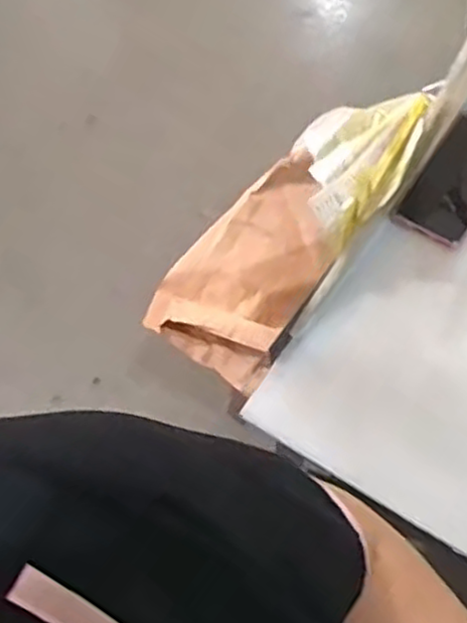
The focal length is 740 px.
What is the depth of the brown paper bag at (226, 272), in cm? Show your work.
Edges: (308, 153), (173, 346)
True span ≈ 31.4 cm
Apparent span = sqrt((308 - 173)^2 + (346 - 153)^2) = 236 px
Distance = focal length * true span / apparent span = 740 * 31.4 / 236 = 98.5 cm
